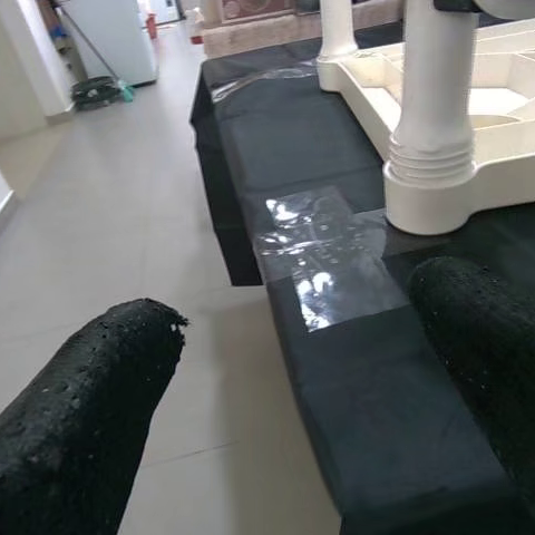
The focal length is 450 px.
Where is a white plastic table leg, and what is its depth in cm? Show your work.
Position in the image: (338, 33)
Edge pixels: (322, 44), (356, 46)
Apparent size = √((356 − 322)² + (46 − 44)²) = 34 px
Real size ≈ 3.9 cm
Distance from the camera = focal length × real size / apparent size = 450 × 3.9 / 34 = 51.6 cm
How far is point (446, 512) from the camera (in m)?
0.153
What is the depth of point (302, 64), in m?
0.662
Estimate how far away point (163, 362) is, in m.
0.094
